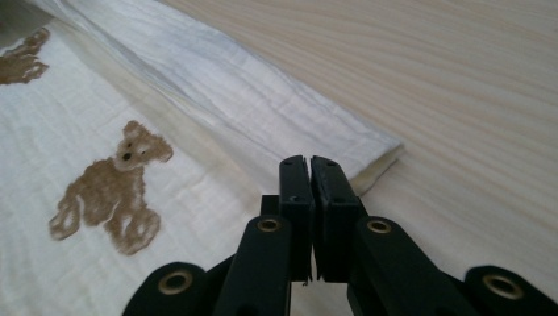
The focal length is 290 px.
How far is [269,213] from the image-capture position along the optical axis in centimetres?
8.1

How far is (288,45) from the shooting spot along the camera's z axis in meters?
0.208

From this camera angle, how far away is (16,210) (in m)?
0.160

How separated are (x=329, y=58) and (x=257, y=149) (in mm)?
88

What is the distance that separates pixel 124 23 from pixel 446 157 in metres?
0.266

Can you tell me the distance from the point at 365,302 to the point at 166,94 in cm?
17.9

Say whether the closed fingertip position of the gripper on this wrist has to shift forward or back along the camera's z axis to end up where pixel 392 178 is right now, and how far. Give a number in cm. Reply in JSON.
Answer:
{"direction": "forward", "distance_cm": 3.2}

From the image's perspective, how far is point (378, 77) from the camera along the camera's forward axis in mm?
182

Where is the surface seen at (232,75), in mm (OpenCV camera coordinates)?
(-32, -56, 195)

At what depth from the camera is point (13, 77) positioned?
22.6cm

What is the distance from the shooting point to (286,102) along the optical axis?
17.6cm

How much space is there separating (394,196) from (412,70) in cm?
9.1

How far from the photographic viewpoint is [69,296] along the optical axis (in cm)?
13.2

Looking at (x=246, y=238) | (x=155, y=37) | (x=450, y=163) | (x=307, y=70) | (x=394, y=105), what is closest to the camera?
(x=246, y=238)

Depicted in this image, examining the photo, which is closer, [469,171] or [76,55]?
[469,171]

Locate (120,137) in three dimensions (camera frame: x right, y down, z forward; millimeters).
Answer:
(-100, -13, 180)

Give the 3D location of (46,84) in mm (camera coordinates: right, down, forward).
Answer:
(-177, -55, 216)

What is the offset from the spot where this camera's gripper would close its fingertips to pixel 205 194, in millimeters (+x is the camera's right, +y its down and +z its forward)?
(-48, 13, 40)

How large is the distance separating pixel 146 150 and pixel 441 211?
16.4cm

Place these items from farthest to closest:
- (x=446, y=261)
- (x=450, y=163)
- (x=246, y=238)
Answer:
(x=450, y=163)
(x=446, y=261)
(x=246, y=238)

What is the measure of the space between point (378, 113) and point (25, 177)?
215mm

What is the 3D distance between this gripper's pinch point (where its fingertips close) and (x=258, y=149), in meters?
0.050

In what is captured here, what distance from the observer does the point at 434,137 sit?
0.155 meters

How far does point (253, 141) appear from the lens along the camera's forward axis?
0.162 m

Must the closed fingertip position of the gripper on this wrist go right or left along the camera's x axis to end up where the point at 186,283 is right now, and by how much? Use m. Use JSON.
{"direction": "left", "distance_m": 0.027}

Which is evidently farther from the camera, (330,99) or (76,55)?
(76,55)

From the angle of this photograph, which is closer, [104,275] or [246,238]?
[246,238]
